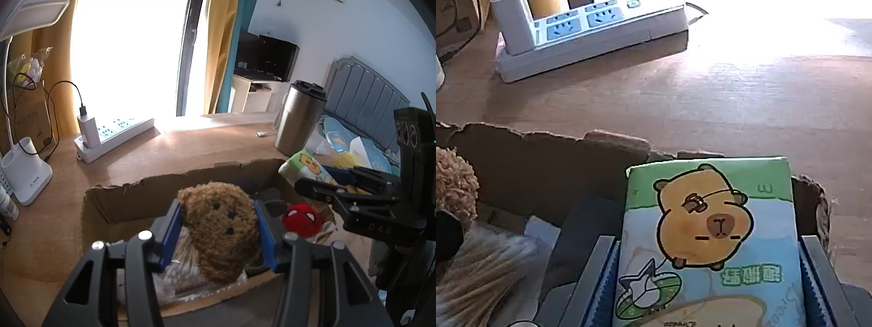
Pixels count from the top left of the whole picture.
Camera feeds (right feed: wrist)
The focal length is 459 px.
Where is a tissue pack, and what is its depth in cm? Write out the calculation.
Location: (710, 273)
Edge pixels: (618, 281), (801, 276)
Apparent span = √((801 - 618)² + (281 - 276)²) = 183 px
Physical span ≈ 4.3 cm
Depth = focal length × physical span / apparent span = 459 × 4.3 / 183 = 10.8 cm
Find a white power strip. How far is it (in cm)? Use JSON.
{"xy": [595, 39], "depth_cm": 41.0}
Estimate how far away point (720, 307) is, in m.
0.097
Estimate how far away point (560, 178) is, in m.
0.222
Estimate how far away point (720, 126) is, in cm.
31.6
